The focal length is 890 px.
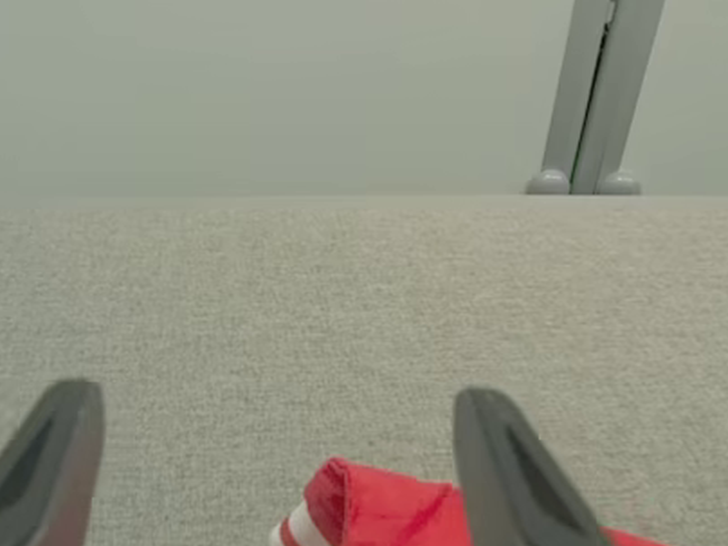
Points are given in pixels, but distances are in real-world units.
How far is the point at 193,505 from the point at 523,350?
0.141m

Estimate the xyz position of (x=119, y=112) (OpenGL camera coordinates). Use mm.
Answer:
(-216, 143, -779)

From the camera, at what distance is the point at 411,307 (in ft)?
1.164

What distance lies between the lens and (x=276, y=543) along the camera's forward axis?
0.217 m

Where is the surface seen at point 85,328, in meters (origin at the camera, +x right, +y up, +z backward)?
(-0.105, -0.021, -0.325)

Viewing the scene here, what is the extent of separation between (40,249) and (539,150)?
1.876ft

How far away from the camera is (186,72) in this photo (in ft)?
2.530

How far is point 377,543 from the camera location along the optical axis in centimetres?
19.1

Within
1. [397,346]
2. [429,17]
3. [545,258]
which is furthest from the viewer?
[429,17]

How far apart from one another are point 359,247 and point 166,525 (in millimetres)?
191

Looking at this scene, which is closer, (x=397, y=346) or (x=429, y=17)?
(x=397, y=346)

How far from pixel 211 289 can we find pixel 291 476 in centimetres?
11.7

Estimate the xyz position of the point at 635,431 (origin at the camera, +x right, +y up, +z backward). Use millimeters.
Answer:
(88, -52, -297)

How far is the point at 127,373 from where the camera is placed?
301mm

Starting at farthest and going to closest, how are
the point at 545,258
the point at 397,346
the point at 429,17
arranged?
the point at 429,17 > the point at 545,258 > the point at 397,346

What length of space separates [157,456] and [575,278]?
0.204 m

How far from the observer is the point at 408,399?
0.984ft

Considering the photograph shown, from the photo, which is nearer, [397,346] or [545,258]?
[397,346]

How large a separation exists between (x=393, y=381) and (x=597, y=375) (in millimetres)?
73

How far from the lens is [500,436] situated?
99 millimetres

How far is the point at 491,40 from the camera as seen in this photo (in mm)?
800

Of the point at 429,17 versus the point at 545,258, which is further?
the point at 429,17

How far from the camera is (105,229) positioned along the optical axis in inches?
16.05
